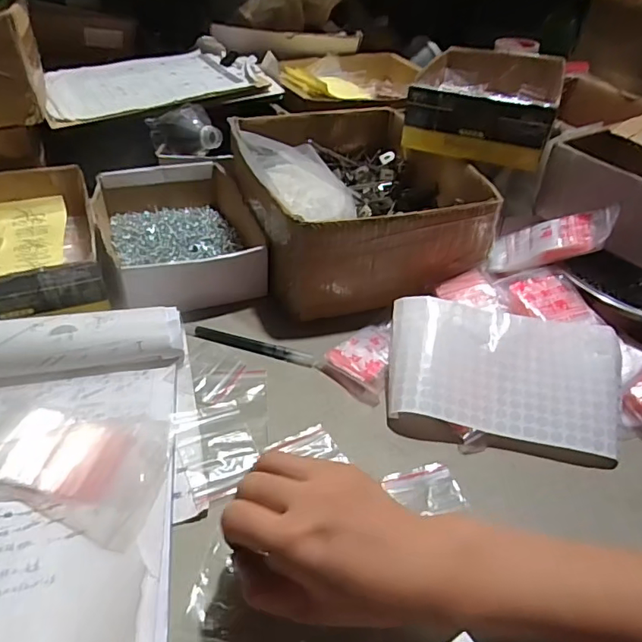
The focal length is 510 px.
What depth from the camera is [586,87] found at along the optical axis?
1099 millimetres

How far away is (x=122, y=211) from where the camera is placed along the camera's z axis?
714 mm

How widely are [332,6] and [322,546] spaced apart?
44.03 inches

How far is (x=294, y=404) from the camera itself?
0.48 m

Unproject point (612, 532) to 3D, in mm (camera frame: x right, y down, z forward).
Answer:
(226, 164, 397)

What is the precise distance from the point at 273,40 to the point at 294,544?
96.2cm

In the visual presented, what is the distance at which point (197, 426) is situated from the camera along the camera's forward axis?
0.44 meters

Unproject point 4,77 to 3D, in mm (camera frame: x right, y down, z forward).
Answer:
(-378, -290, 611)

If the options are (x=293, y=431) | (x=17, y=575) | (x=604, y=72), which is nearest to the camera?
(x=17, y=575)

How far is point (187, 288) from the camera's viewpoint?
0.56 metres

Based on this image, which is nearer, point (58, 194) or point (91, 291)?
point (91, 291)

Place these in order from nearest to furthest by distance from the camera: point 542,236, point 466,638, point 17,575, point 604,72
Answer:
point 466,638, point 17,575, point 542,236, point 604,72

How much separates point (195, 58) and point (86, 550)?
86.4 cm

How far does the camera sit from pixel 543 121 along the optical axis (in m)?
0.62

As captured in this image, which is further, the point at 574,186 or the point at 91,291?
the point at 574,186

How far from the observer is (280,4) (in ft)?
3.37

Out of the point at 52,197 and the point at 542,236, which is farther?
the point at 52,197

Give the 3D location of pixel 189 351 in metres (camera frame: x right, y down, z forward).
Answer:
(-0.129, 0.030, 0.502)

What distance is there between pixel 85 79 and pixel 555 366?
2.683 feet

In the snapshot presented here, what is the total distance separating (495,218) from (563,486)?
0.30 m

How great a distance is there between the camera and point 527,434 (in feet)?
1.47

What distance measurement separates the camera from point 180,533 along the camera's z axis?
1.216 feet

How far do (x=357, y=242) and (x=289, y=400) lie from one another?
173mm
